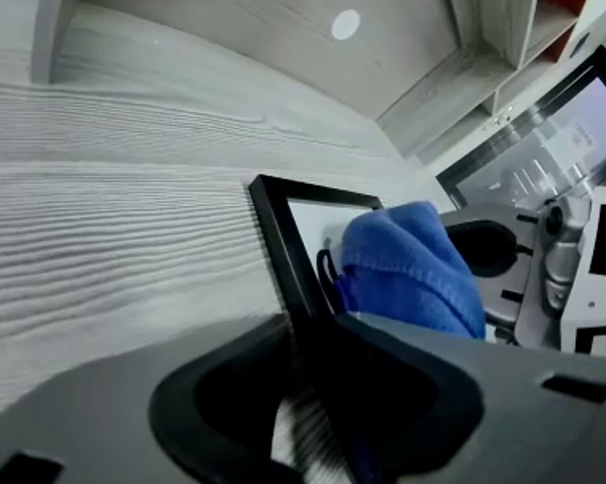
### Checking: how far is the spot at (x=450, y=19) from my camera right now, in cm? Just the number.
28.7

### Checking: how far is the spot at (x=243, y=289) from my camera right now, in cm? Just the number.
11.2

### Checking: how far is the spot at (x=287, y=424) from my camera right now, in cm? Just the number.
9.2

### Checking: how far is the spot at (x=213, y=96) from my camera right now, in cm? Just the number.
16.4

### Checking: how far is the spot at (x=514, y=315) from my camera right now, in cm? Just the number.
11.3

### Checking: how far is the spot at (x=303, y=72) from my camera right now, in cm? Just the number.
31.2

